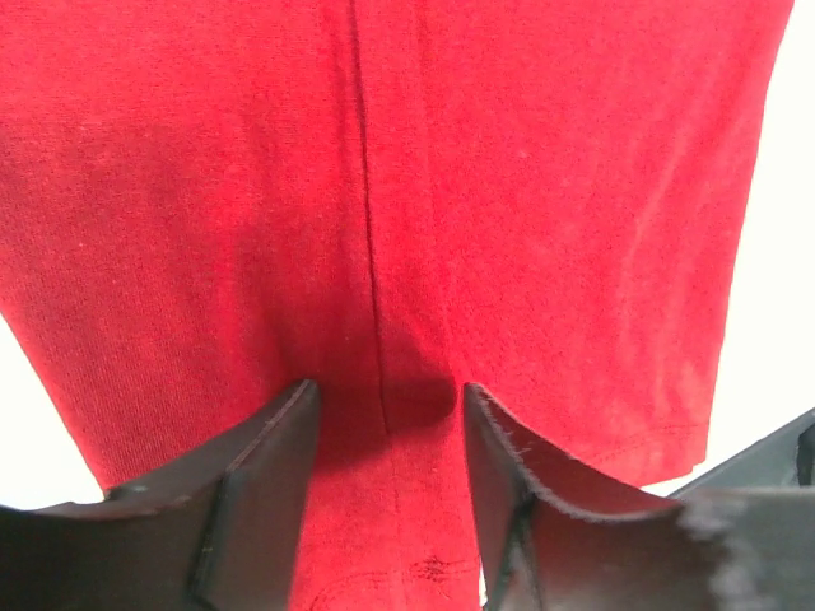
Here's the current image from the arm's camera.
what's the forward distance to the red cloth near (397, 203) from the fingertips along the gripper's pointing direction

Approximately 2.8cm.

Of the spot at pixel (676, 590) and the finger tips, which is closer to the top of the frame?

The finger tips.

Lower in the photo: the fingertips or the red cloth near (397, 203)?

The fingertips.

